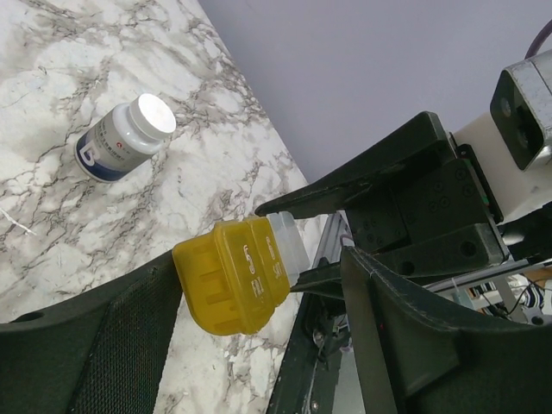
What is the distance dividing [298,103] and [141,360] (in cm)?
71.7

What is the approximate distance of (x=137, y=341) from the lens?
96 millimetres

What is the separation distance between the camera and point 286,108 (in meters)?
0.761

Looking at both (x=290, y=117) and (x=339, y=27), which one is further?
(x=290, y=117)

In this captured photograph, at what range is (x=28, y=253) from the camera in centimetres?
24.1

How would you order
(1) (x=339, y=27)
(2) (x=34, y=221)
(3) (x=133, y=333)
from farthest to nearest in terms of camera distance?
(1) (x=339, y=27), (2) (x=34, y=221), (3) (x=133, y=333)

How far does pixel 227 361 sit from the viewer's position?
1.177 feet

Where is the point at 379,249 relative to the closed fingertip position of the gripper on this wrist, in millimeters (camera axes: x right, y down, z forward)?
(76, 8, 85)

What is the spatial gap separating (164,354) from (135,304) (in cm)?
3.5

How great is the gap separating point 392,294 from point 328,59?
0.701 meters

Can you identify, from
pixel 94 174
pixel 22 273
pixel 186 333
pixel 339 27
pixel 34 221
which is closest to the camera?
pixel 22 273

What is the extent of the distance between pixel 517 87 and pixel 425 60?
594mm

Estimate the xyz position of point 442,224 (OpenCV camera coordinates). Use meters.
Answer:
(0.094, 0.008, 0.194)

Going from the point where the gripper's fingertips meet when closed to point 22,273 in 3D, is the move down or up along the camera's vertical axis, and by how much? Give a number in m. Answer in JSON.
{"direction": "down", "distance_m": 0.025}

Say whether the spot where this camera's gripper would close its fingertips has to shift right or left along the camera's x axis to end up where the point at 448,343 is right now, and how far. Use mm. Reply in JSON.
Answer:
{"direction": "right", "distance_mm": 36}

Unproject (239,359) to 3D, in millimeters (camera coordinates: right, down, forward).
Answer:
(-44, 164, 375)

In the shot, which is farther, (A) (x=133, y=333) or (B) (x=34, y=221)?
(B) (x=34, y=221)

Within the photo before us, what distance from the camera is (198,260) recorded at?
123 millimetres

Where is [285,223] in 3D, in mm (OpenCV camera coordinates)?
(4, 7, 203)

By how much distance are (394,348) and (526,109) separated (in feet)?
0.409

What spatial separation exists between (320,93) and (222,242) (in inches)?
26.57

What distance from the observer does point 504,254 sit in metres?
0.166

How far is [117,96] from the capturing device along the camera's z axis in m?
0.379

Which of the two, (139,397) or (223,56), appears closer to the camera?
(139,397)

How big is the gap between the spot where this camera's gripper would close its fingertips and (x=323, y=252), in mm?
558

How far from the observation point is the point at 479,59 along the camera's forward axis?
0.628 meters

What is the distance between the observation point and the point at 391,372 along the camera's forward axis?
86 millimetres
